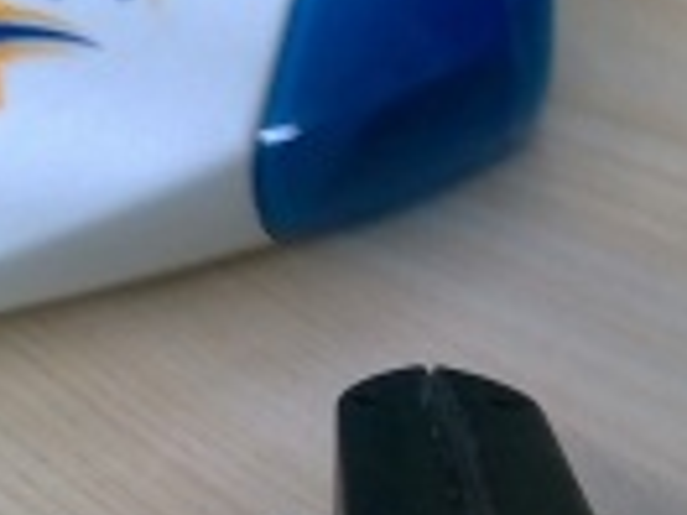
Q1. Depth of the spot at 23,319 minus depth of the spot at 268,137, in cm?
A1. 2.2

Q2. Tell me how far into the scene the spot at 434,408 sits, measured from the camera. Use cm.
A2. 9.8

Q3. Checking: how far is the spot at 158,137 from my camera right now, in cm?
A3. 12.7

